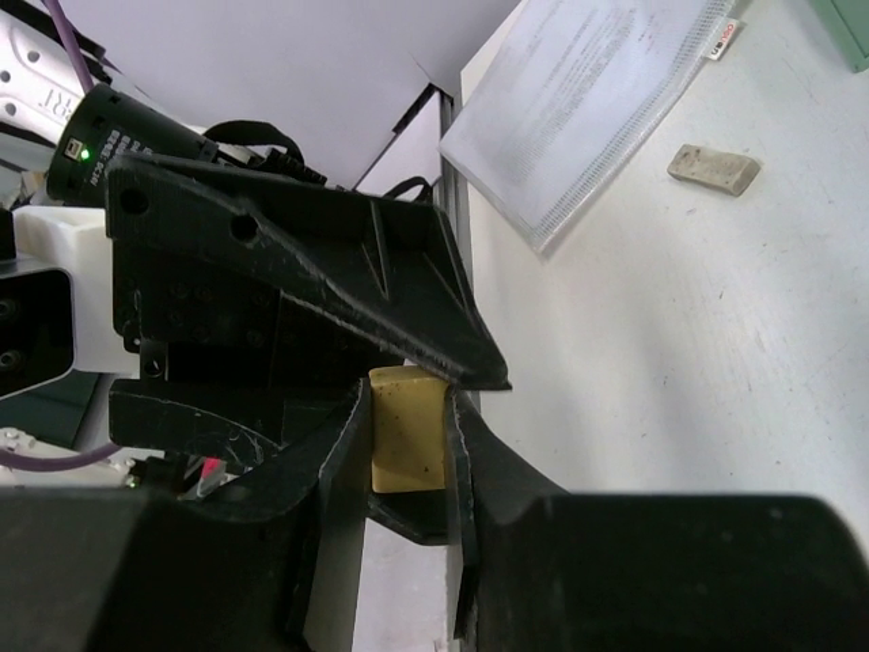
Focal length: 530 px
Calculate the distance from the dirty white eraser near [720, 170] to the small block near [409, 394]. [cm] 27.6
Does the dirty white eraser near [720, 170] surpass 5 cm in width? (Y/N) N
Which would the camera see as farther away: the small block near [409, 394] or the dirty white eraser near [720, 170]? dirty white eraser
